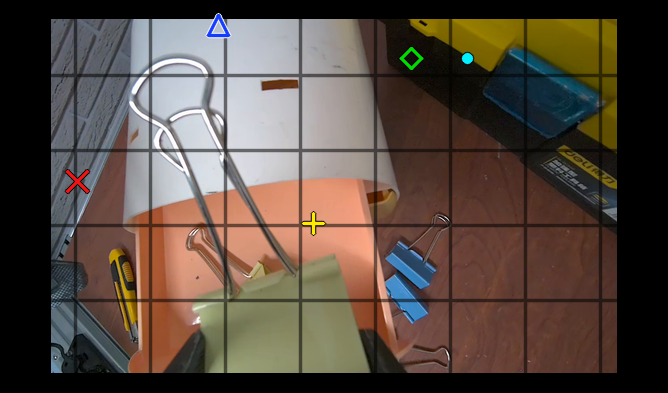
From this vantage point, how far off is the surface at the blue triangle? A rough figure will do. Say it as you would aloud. sixteen centimetres
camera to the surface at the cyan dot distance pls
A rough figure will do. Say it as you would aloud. twenty-five centimetres
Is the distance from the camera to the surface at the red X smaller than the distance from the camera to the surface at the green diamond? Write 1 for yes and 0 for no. 0
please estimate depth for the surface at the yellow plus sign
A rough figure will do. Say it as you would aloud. nineteen centimetres
